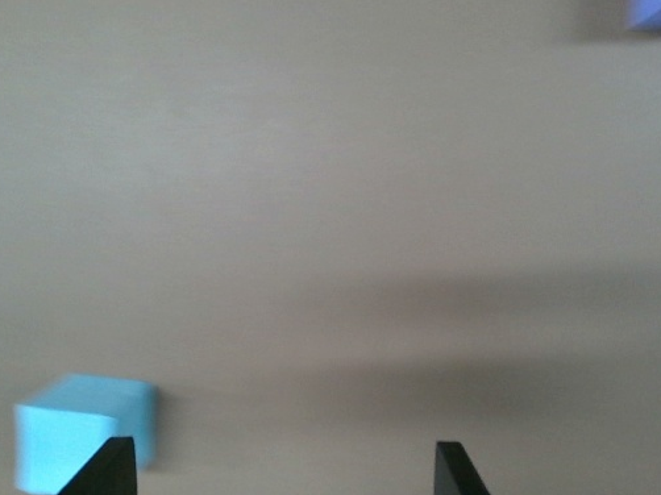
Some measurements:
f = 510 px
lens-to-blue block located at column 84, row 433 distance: 31 cm
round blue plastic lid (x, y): Not found
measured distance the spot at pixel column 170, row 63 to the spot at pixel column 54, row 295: 19 cm
